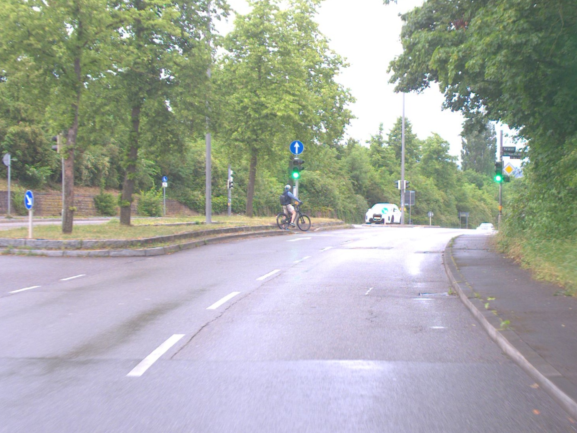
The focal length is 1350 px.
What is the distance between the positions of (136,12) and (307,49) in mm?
28177

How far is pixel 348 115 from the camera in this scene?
65.3 metres

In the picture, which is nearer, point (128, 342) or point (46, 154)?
point (128, 342)

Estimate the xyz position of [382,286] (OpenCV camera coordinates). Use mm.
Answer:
(1521, 1121, 21796)

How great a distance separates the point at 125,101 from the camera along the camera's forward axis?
36.9 metres

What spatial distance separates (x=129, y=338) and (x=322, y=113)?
147 ft

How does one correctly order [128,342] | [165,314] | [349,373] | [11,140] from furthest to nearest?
1. [11,140]
2. [165,314]
3. [128,342]
4. [349,373]

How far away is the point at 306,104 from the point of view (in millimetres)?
57010

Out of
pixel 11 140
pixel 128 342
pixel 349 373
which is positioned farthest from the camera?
pixel 11 140

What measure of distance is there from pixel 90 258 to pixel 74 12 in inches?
250

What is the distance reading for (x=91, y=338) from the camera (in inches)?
537

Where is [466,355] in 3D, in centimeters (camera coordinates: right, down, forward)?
(171, 132, 1294)

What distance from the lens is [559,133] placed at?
27952mm

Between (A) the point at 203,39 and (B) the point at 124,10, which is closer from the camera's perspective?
(B) the point at 124,10

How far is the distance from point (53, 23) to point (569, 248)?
50.1 feet

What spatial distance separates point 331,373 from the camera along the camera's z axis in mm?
11221

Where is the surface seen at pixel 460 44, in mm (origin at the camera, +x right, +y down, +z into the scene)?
(3351, -3337, 26295)

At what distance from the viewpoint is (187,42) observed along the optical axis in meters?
39.9

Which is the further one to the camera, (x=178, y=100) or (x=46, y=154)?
(x=46, y=154)

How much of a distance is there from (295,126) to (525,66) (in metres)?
31.1

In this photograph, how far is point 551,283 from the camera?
66.2ft

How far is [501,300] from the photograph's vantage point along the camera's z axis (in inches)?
678

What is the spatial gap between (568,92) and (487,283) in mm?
7985
